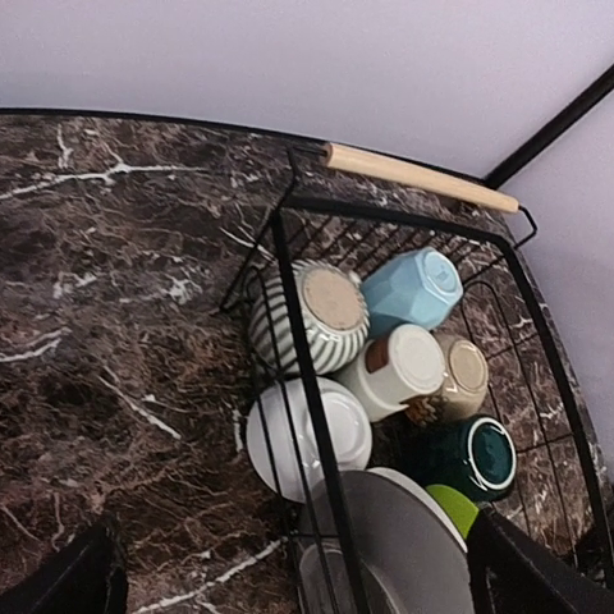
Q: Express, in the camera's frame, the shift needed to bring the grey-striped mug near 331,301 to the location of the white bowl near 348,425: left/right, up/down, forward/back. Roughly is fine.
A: Right 12 mm / down 99 mm / back 18 mm.
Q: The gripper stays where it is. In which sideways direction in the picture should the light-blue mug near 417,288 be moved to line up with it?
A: Left.
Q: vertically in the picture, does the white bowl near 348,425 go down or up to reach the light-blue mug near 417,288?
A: Up.
